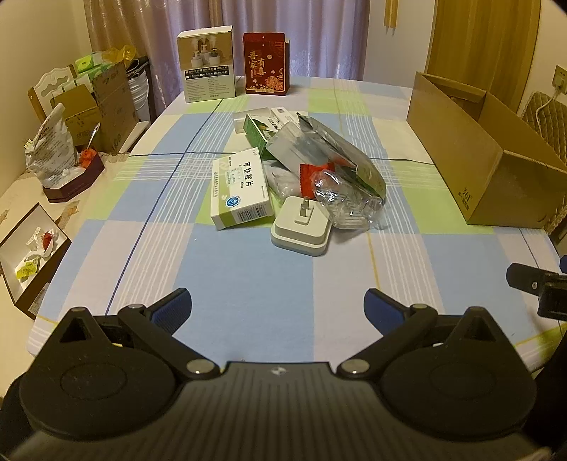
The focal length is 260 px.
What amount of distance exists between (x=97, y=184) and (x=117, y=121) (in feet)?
1.397

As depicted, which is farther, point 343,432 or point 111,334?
point 111,334

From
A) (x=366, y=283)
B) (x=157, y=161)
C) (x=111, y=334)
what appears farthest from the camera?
(x=157, y=161)

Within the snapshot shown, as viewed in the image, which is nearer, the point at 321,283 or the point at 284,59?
the point at 321,283

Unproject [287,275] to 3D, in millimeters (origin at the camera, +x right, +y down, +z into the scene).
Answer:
(10, 51, 272)

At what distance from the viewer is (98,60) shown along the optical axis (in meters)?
0.937

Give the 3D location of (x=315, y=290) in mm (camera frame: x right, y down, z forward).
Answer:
(37, 65, 259)

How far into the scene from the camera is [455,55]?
23.14 inches

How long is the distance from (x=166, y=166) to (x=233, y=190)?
0.176m

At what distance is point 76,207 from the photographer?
75.0 centimetres

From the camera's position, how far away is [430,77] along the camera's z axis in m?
0.437

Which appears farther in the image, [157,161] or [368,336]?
[157,161]

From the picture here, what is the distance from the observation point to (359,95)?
0.629 metres

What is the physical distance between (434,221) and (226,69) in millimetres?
551

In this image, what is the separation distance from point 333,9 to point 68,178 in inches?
62.11

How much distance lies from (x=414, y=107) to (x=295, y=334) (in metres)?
0.517

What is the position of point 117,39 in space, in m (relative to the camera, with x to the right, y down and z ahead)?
(-1.089, -1.261, 1.193)

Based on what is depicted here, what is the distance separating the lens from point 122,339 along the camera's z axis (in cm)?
8.0

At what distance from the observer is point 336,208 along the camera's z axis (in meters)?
0.294

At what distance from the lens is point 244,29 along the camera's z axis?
123.5 cm

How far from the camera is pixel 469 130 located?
0.291 metres

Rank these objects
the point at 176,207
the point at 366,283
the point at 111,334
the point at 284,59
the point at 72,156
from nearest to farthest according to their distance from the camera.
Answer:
the point at 111,334
the point at 366,283
the point at 176,207
the point at 284,59
the point at 72,156

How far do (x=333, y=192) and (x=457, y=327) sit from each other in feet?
0.790
